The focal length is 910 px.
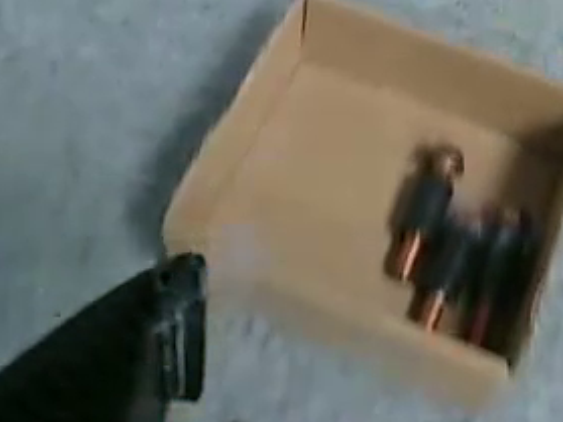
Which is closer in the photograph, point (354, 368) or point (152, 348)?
point (152, 348)

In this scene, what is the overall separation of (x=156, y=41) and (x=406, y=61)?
0.141 metres

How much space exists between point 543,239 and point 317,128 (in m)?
0.125

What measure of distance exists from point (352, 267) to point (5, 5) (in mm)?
251

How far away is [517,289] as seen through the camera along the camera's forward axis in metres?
0.417

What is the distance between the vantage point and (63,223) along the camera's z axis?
1.444 feet

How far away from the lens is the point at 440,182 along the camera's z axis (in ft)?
1.439

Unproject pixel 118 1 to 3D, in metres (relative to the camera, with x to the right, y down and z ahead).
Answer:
(-0.094, -0.120, 0.513)

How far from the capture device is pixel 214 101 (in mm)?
480

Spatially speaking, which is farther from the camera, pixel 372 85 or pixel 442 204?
pixel 372 85

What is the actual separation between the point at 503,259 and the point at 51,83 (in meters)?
0.249

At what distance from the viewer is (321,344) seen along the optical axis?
16.17 inches

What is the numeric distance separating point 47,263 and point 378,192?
16.2 centimetres

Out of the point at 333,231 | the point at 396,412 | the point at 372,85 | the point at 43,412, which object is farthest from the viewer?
the point at 372,85

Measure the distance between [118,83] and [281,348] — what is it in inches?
6.73

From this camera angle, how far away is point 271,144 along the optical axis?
0.465 m

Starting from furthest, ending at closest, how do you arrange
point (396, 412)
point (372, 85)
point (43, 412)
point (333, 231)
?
point (372, 85), point (333, 231), point (396, 412), point (43, 412)

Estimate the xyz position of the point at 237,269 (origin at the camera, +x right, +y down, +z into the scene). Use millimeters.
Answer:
(-19, 24, 384)

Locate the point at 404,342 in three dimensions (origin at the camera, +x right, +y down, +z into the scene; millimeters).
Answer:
(49, 52, 370)

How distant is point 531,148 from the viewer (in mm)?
468

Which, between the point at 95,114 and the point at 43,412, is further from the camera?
the point at 95,114

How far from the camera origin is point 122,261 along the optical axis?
43.1 centimetres

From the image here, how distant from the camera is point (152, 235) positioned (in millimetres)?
439
